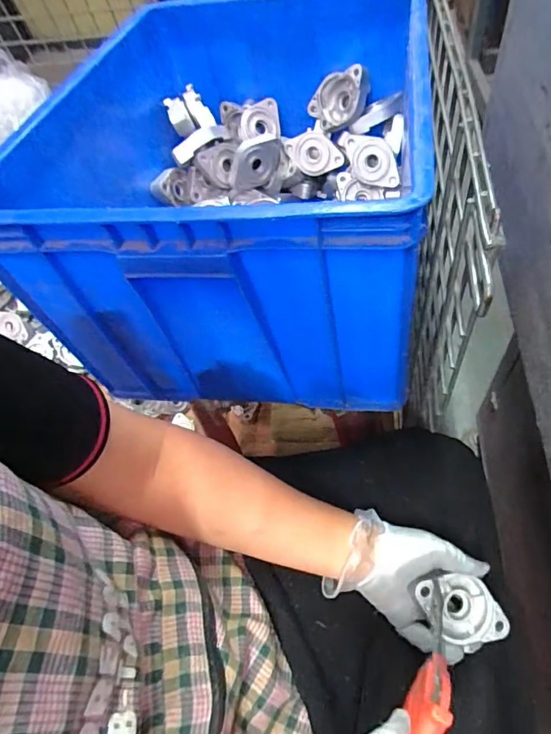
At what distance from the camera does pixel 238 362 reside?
0.526 meters

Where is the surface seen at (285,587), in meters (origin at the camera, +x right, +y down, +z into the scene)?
(0.012, 0.211, 0.433)

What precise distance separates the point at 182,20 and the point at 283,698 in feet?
2.842

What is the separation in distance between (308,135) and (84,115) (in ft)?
1.069

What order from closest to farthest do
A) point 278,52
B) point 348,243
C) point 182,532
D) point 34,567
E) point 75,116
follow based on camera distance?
point 34,567 → point 348,243 → point 182,532 → point 75,116 → point 278,52

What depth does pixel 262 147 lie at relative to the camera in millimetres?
705

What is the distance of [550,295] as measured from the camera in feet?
1.157

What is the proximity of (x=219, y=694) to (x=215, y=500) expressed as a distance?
0.446ft

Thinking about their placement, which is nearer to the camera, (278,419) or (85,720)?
(85,720)

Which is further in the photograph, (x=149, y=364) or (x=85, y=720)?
(x=149, y=364)

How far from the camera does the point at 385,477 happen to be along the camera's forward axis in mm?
485

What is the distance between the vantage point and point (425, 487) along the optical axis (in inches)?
18.89

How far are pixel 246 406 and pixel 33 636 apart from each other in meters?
0.891

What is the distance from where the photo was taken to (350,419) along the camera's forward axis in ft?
2.309

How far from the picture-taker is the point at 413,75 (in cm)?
41.8

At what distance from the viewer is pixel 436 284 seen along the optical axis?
537 millimetres

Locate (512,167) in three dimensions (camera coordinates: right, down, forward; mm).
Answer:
(248, -208, 442)

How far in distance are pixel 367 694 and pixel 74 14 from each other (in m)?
1.363

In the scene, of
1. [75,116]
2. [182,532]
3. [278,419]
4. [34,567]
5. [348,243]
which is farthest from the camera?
[278,419]

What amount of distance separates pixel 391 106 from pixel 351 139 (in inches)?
3.55

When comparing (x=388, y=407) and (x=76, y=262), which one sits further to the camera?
(x=388, y=407)

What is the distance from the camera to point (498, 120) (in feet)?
1.558

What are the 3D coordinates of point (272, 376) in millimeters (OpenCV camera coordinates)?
(1, 11, 536)
